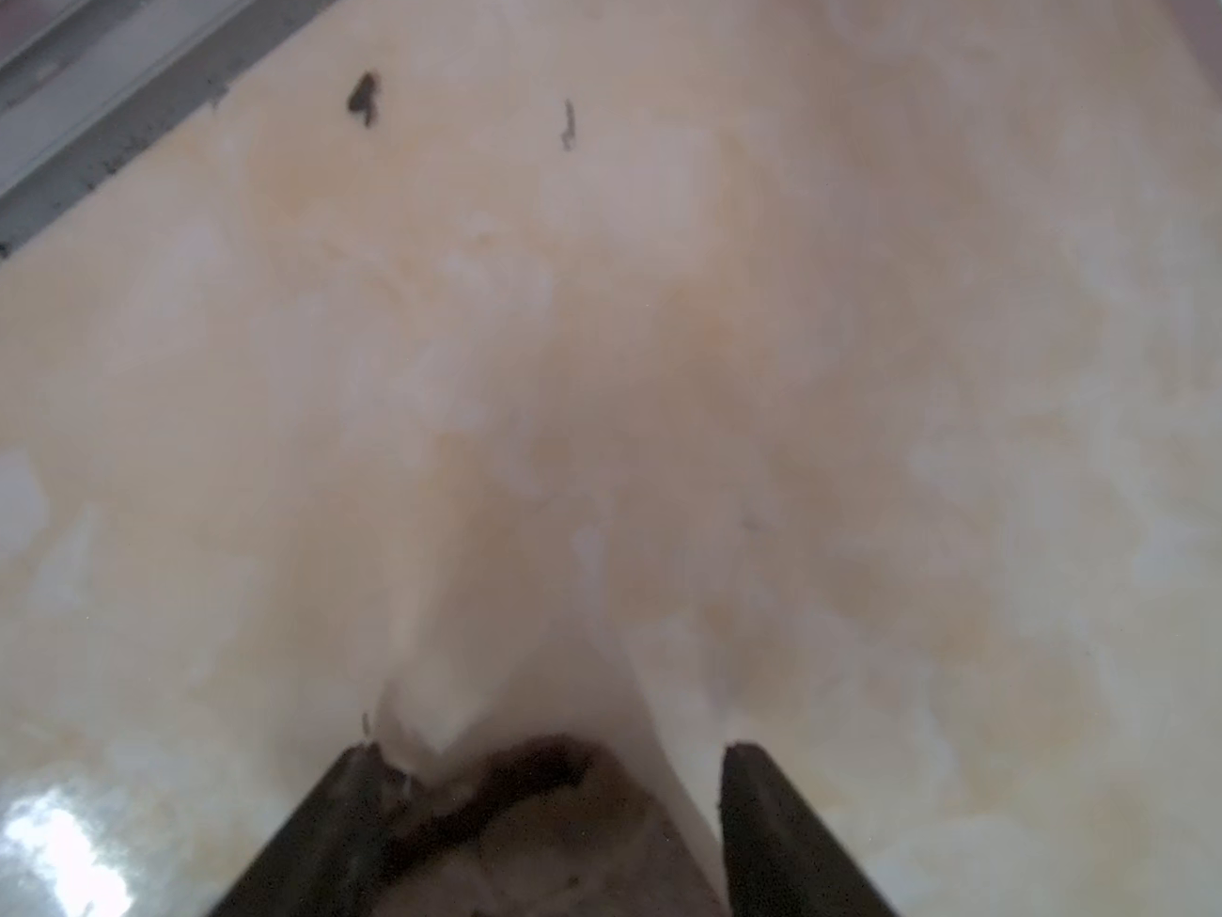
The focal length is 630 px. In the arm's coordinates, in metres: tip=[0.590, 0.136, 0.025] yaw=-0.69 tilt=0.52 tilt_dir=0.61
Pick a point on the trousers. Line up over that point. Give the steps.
Trousers: at (496, 794)
Going straight down, the gripper lands at: (542, 758)
Error right in the image ~ -0.008 m
Error up in the image ~ -0.005 m
Image right, in the arm's axes = (cos(yaw), sin(yaw)) = (cos(-0.69), sin(-0.69)) = (0.771, -0.637)
Image up, in the arm's axes = (-sin(yaw), cos(yaw)) = (0.637, 0.771)
Move = error right * image right + error up * image up = -0.008 * (0.771, -0.637) + (-0.005) * (0.637, 0.771) = (-0.009, 0.001) m
New position = tip + move = (0.590, 0.136) + (-0.009, 0.001) = (0.581, 0.137) m
Length of the move = sqrt((-0.009)**2 + 0.001**2) = 0.009 m
Lined up before the move (within 0.02 m)? 0.009 < 0.02, so yes
